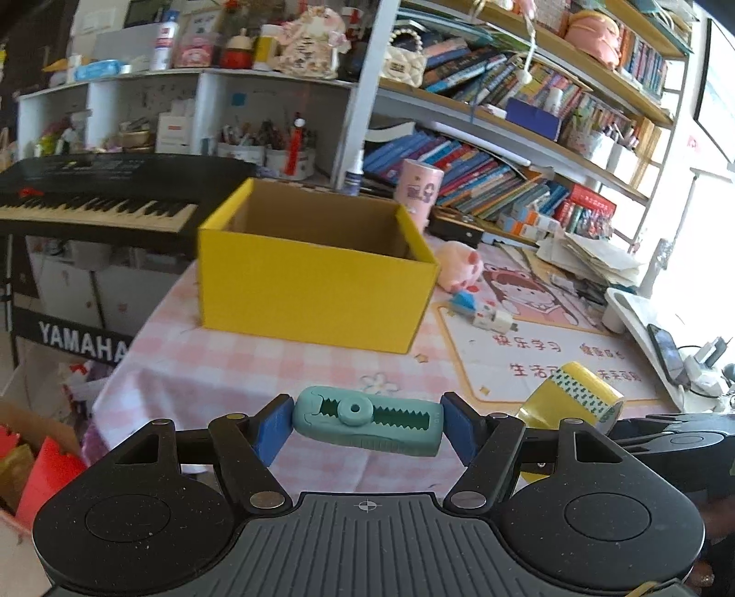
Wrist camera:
range the yellow box near <317, 294> to the spot at pixel <380, 165>:
60.7 cm
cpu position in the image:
not in the image
farther of the spot at pixel <437, 140> and the teal cutter:
the spot at pixel <437, 140>
